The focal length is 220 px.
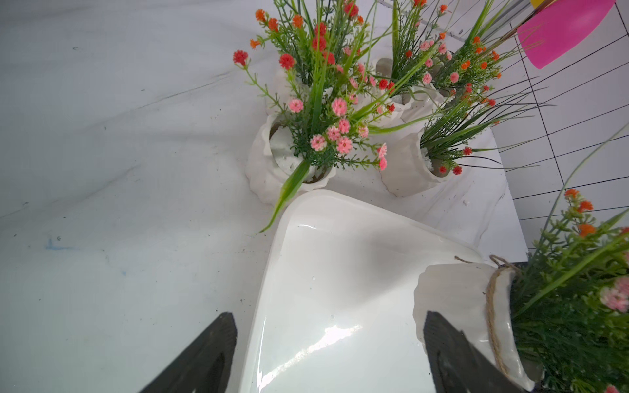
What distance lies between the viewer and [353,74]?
0.176 metres

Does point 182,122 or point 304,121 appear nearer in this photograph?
point 304,121

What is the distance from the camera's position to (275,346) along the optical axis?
0.241 meters

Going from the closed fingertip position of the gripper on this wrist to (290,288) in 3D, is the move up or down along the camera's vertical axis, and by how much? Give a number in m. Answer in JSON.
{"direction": "down", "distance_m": 0.050}

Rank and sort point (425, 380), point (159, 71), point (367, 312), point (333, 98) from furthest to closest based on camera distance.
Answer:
point (425, 380) → point (367, 312) → point (159, 71) → point (333, 98)

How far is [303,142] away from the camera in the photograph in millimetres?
191

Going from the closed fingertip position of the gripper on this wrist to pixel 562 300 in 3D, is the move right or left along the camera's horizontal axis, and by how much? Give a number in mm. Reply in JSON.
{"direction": "right", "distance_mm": 159}

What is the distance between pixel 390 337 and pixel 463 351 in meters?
0.296

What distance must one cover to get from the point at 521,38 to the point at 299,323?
1.866 feet

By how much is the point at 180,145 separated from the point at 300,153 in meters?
0.137

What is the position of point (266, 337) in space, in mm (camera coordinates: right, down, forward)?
(-63, 141, 237)

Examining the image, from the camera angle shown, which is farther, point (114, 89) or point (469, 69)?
point (469, 69)

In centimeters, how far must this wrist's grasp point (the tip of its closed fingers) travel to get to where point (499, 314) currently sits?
15.1

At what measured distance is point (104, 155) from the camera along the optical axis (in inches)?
8.07

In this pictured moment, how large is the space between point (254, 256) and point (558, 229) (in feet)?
0.884

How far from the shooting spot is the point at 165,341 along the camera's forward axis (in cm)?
20.0

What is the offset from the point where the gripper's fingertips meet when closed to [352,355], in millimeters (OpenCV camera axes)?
(35, 141, 190)

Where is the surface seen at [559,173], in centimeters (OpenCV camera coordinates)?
(60.4, -5.9, 56.7)

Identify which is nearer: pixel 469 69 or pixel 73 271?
pixel 73 271

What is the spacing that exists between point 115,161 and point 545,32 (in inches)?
24.96

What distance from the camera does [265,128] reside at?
0.680ft

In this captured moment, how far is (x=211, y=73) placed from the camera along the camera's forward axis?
0.271 meters

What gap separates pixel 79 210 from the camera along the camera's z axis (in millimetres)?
189

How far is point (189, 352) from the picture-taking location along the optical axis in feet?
0.240

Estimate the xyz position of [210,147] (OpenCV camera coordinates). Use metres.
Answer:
(-0.130, -0.054, 0.253)

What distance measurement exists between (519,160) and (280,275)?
74.1cm

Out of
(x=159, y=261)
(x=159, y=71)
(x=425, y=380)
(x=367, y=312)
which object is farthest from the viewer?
(x=425, y=380)
